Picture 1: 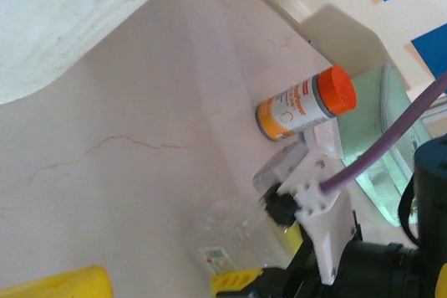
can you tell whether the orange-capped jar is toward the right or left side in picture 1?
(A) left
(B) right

B

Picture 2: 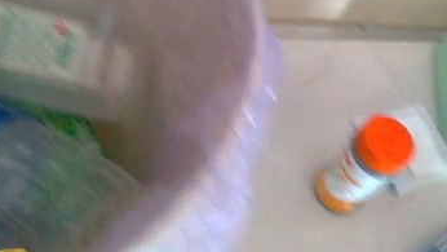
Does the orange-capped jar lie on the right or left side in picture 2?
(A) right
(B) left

A

